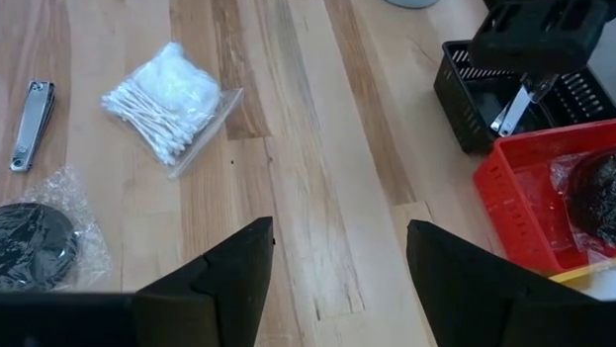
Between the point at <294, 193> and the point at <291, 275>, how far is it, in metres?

0.069 metres

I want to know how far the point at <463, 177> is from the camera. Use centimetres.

31.3 centimetres

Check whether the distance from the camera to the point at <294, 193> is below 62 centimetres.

yep

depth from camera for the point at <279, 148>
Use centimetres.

29.7 centimetres

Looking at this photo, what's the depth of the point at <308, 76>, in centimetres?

33.6 centimetres

